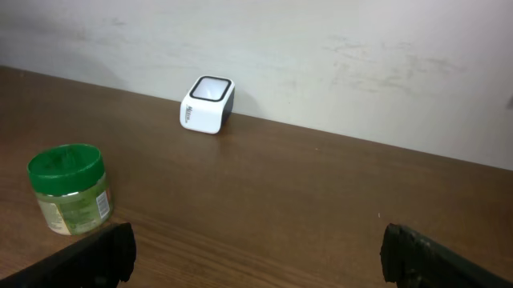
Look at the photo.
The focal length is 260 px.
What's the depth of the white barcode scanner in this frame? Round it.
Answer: It's roughly 0.53 m from the lens.
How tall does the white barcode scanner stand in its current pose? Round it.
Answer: Its top is 0.09 m up.
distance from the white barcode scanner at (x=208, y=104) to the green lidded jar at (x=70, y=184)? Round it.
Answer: roughly 0.31 m
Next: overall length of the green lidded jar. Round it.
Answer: It measures roughly 0.10 m.
